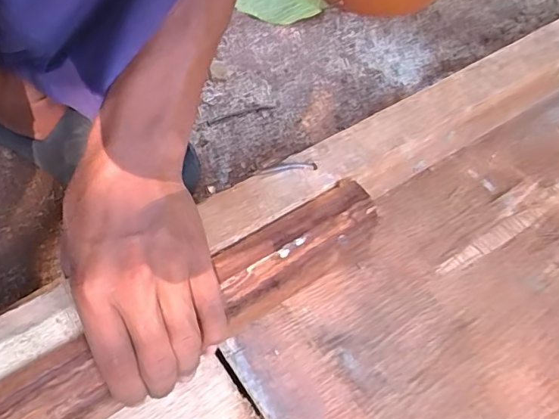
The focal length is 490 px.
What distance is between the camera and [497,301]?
378 millimetres

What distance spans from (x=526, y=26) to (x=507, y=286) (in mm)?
377

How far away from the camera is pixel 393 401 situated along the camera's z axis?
1.089ft

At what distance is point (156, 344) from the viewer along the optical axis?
10.28 inches

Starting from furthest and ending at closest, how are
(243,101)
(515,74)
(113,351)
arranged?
(243,101)
(515,74)
(113,351)

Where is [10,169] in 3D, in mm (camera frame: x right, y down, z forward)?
(-270, -38, 444)

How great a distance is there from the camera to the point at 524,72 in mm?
438

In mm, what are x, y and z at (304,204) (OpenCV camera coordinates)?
(13, -5, 337)

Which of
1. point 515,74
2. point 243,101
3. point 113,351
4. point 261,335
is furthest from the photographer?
point 243,101

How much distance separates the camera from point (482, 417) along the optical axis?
1.102 feet

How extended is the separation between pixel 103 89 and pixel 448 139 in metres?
0.27

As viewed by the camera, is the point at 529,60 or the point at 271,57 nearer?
the point at 529,60

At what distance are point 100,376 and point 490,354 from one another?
23.9 centimetres

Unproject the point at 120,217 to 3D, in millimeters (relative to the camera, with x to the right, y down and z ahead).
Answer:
(-88, 4, 260)

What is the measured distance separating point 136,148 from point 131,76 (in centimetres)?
4.5

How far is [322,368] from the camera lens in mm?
337

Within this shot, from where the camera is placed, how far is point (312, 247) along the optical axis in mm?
331

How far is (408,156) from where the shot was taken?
386 millimetres

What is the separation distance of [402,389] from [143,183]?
19.9 cm

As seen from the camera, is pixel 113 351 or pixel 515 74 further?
pixel 515 74

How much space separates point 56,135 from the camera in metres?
0.41

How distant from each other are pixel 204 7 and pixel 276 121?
22.3 centimetres

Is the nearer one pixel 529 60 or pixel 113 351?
pixel 113 351
